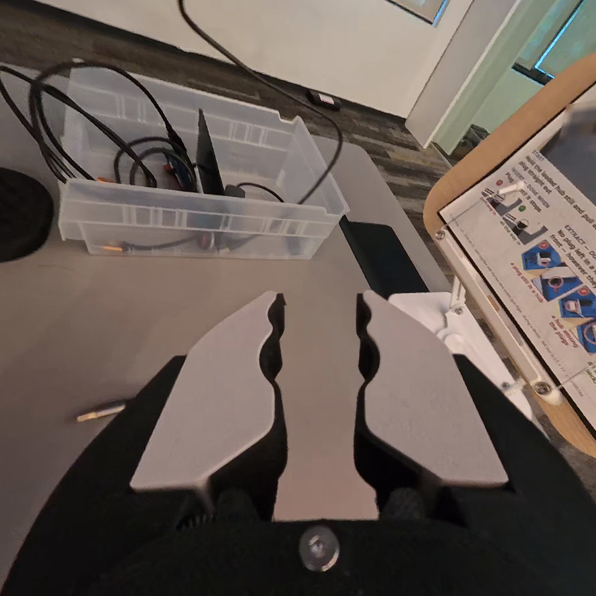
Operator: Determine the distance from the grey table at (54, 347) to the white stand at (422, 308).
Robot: ~45.0 centimeters
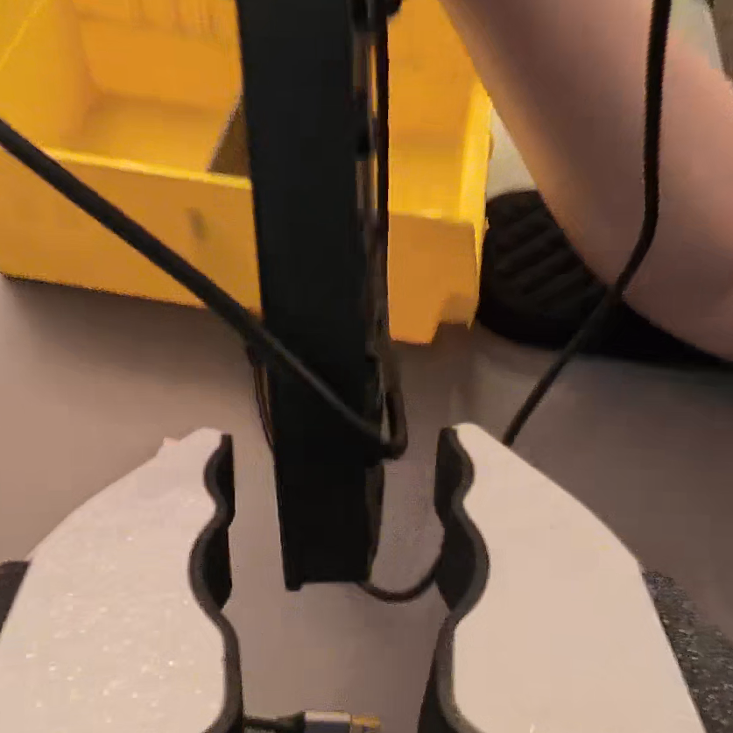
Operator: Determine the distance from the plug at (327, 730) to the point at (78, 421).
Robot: ~21.0 centimeters
